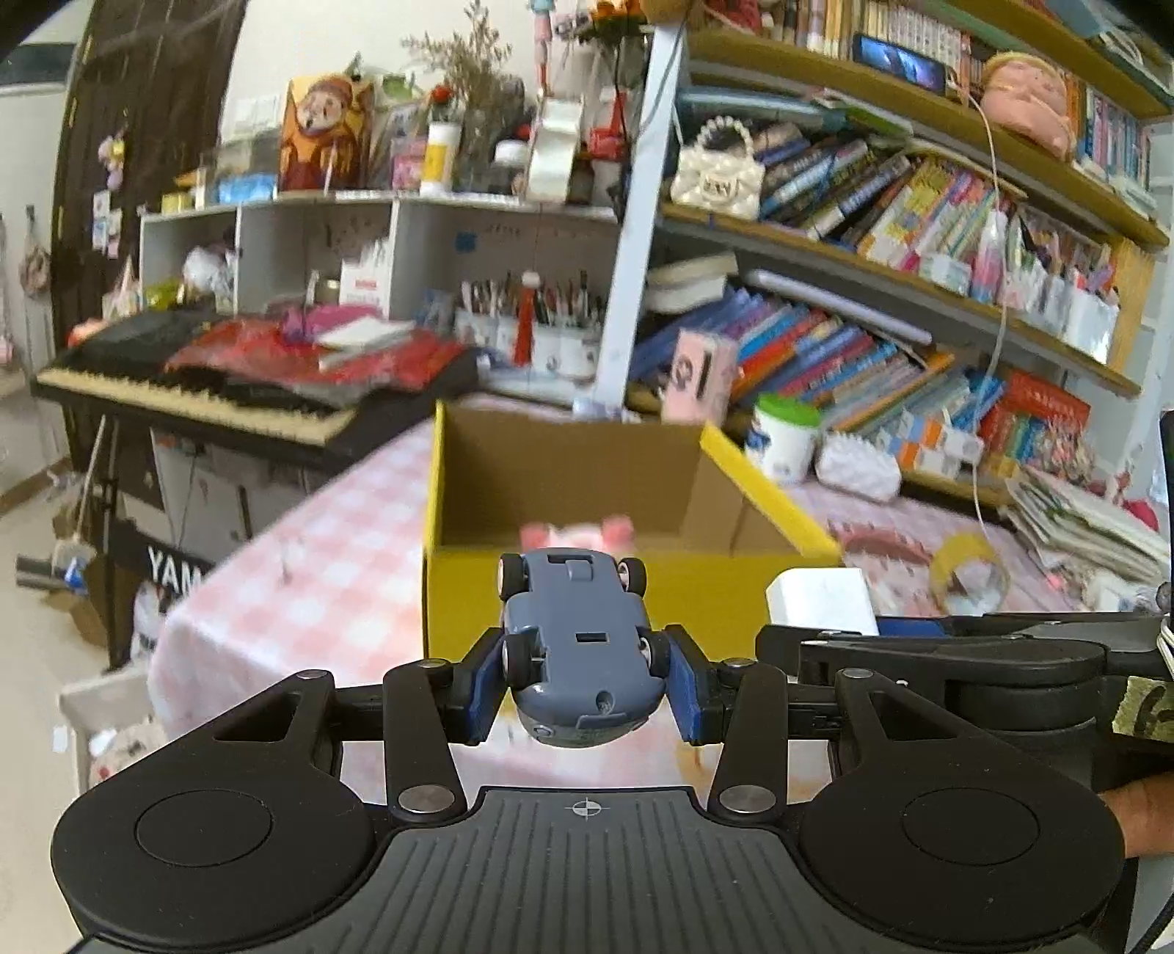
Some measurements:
Looking at the yellow cardboard box and the grey-blue toy car, the camera sits closer to the grey-blue toy car.
To fit around the grey-blue toy car, the fingers should spread 0.040 m.
A straight line from the yellow cardboard box at pixel (719, 531) to the grey-blue toy car at pixel (585, 664) would be 0.346 m long.
